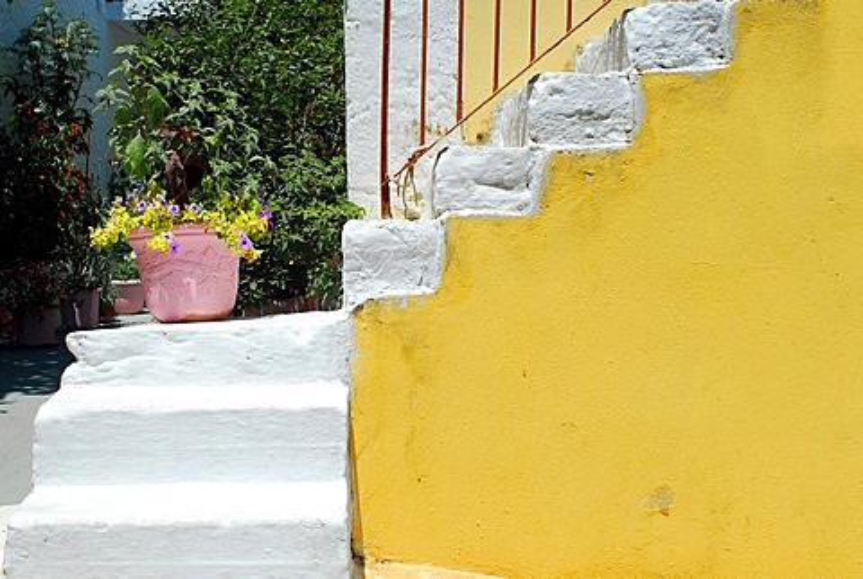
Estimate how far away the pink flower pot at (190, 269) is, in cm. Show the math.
Edges: (137, 264), (239, 264)
Actual span ≈ 30.9 cm
Span in pixels = 239 − 137 = 102 px
Focal length ≈ 1030 px
Distance = focal length × actual span ÷ span in pixels = 1030 × 30.9 ÷ 102 = 312.0 cm
